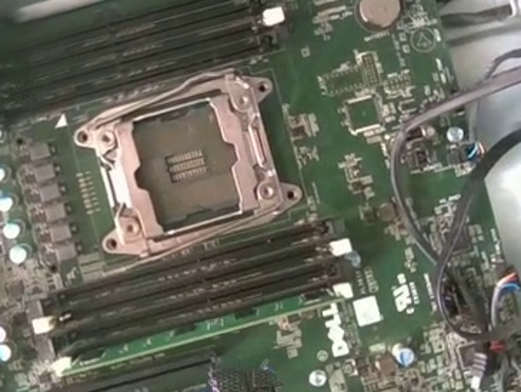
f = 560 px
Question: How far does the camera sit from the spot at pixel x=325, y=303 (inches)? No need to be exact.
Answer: I'd say 10 in.

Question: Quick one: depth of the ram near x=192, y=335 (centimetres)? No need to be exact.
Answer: Looks like 26 cm.

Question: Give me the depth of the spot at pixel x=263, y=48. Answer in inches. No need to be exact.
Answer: Somewhere near 11 in.

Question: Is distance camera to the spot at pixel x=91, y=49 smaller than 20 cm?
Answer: no

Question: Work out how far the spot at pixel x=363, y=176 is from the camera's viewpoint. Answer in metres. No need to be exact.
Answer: The spot at pixel x=363, y=176 sits about 0.29 m away.

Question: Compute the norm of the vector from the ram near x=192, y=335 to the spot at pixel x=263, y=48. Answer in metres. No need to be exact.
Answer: Estimated: 0.14 m.

